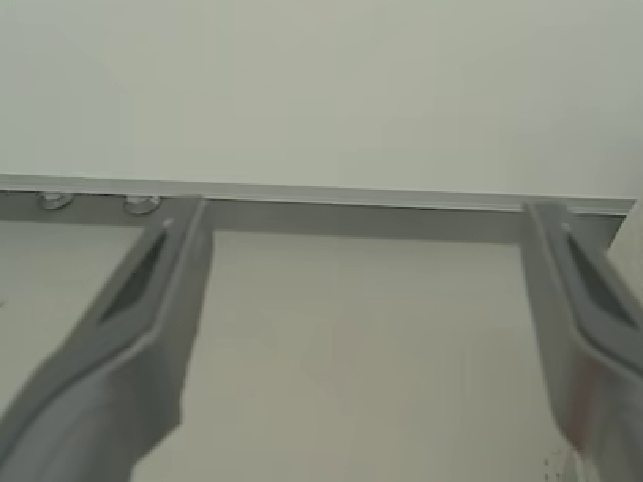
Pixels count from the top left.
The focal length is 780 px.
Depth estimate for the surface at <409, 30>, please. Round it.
about 66 cm

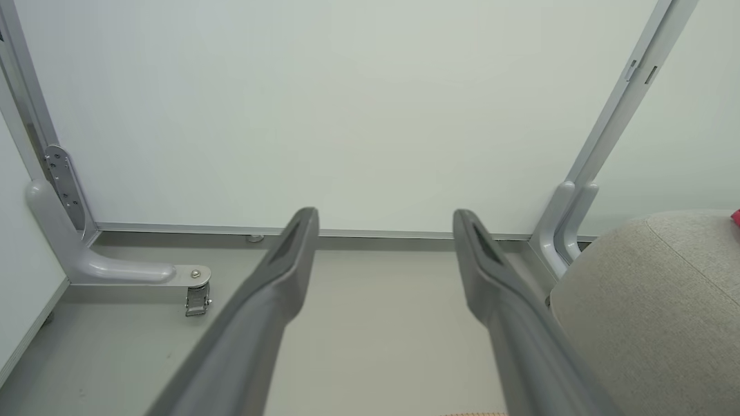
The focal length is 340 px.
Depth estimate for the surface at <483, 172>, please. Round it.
about 69 cm

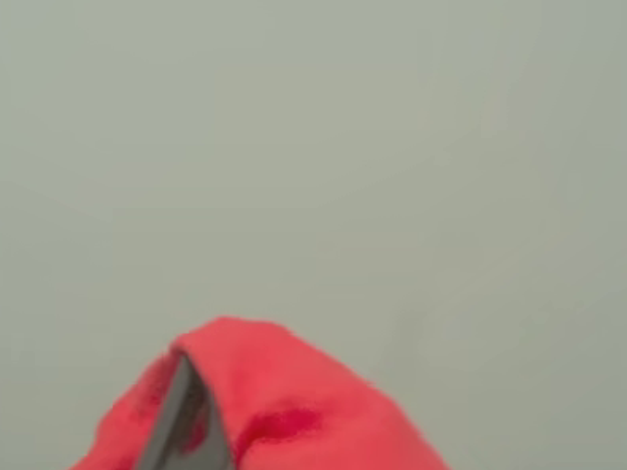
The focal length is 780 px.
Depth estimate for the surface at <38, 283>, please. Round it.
about 68 cm

